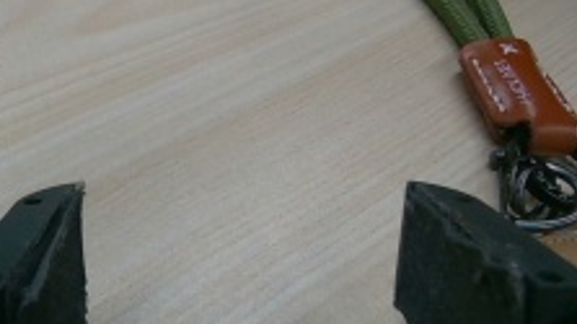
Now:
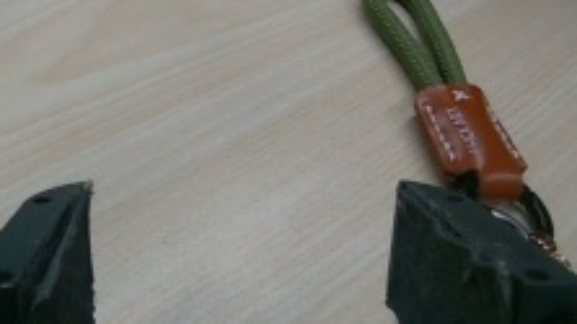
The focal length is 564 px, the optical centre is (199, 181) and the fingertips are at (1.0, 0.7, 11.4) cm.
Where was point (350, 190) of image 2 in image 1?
[393, 142]
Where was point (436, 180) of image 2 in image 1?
[482, 136]
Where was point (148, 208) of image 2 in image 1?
[186, 155]
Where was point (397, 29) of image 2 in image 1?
out of view
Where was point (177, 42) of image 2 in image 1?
out of view
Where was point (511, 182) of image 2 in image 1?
[564, 135]
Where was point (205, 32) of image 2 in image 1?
out of view
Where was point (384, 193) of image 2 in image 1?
[429, 145]
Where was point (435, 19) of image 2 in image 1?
out of view
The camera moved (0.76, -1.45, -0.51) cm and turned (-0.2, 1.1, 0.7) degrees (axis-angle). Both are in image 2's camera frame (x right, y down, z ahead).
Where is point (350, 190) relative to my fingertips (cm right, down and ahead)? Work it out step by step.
In image 1: (393, 142)
Lens distortion: small
Without the rotation = (393, 142) rotated by (0.2, -1.1, -0.7) degrees = (381, 138)
Disparity in y = 138 - 190 = -52 px
Pixels from centre = 138 - 181 = -43 px
Depth = (focal length * move down - pixels from centre * move ahead) / disparity = (564 * (-1.45) - (-43) * (-0.51)) / (-52) = (-817.8 - 21.93) / (-52) = -839.73 / (-52) = 16.1 cm
Right of the camera = (x - centre x) * depth / focal length = (350 - 199) * 16.1 / 564 = 4.3 cm
Down from the camera = (y - centre y) * depth / focal length = (190 - 181) * 16.1 / 564 = 0.3 cm
Offset = (right, down, depth) - fingertips = (4.3, 0.3, 16.1) - (1.0, 0.7, 11.4) = (3.3, -0.4, 4.7) cm
Between the fingers? no
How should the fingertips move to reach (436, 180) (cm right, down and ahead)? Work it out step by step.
In image 1: (482, 136)
Lens distortion: small
Without the rotation = (482, 136) rotated by (0.2, -1.1, -0.7) degrees = (468, 131)
Disparity in y = 131 - 180 = -49 px
Pixels from centre = 131 - 181 = -50 px
Depth = (focal length * move down - pixels from centre * move ahead) / disparity = (564 * (-1.45) - (-50) * (-0.51)) / (-49) = (-817.8 - 25.5) / (-49) = -843.3 / (-49) = 17.2 cm
Right of the camera = (x - centre x) * depth / focal length = (436 - 199) * 17.2 / 564 = 7.2 cm
Down from the camera = (y - centre y) * depth / focal length = (180 - 181) * 17.2 / 564 = 0.0 cm
Offset = (right, down, depth) - fingertips = (7.2, 0.0, 17.2) - (1.0, 0.7, 11.4) = (6.2, -0.7, 5.8) cm
Between the fingers? no
